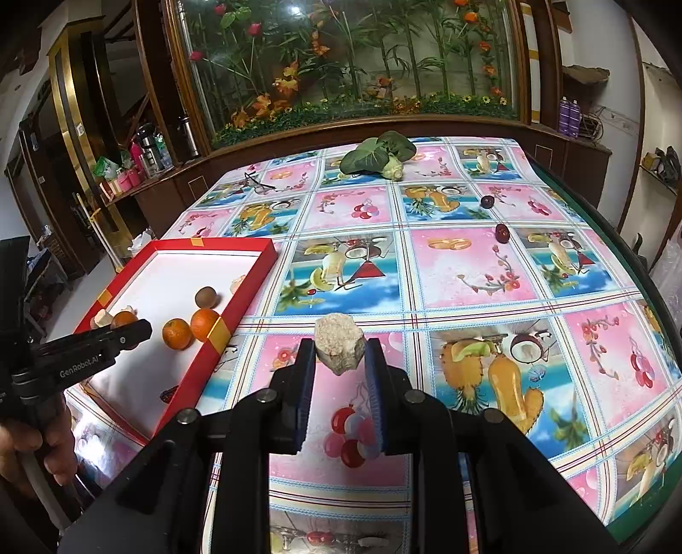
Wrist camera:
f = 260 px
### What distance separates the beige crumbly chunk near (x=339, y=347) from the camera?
11.3 centimeters

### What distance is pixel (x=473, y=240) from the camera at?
27.3 centimeters

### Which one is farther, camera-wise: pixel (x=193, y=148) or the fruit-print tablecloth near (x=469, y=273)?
pixel (x=193, y=148)

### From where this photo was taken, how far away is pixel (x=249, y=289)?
25.7 centimeters

